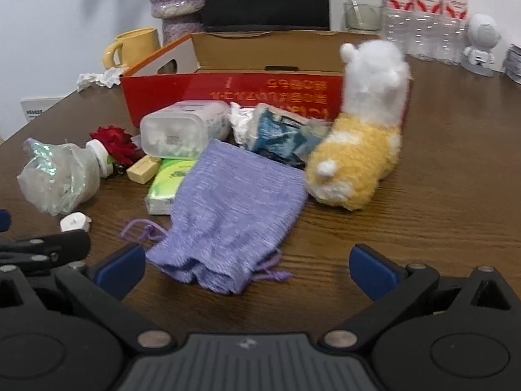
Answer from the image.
Query: In pixel coordinates, is x of the small white cap at [76, 220] minus x of the yellow-and-white plush alpaca at [346, 168] positive or negative?
Result: negative
Query: If the small white cap at [76, 220] is pushed straight away from the purple knit pouch at [237, 202], which way does the small white cap at [76, 220] slide in the image, right or left?
Result: left
Query: An instruction says 'move ___ from the yellow-and-white plush alpaca at [346, 168] to reach the purple knit pouch at [237, 202]' in the camera's view. Which word would make it wrong, left or right?
Result: right
